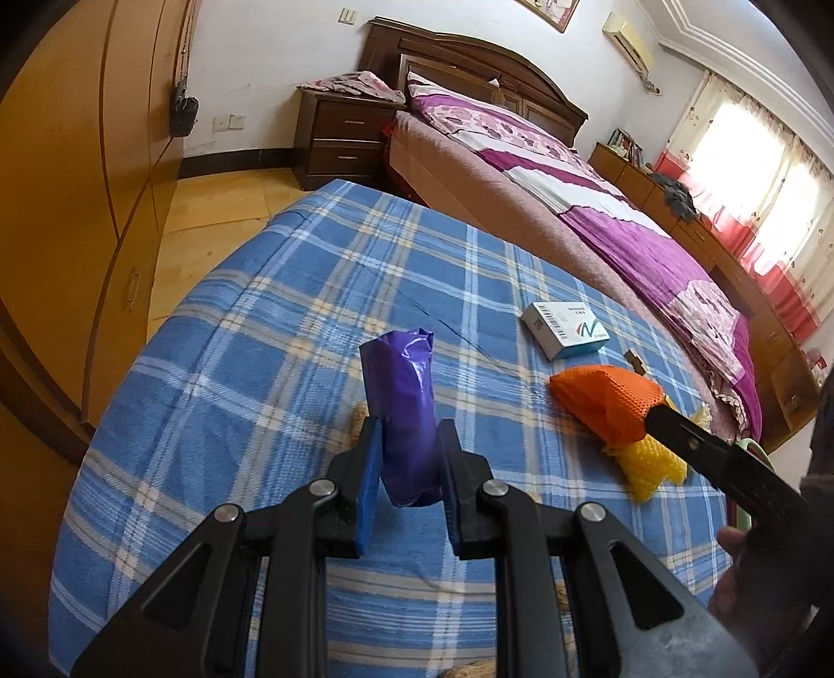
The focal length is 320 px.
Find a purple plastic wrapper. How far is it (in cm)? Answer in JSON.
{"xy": [395, 359], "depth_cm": 12.4}
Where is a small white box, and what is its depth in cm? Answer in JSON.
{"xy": [566, 328], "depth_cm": 25.0}
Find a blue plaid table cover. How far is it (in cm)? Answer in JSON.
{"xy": [235, 403], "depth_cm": 14.7}
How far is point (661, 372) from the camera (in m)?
0.314
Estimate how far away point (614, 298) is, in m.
0.709
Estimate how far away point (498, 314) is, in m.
0.263
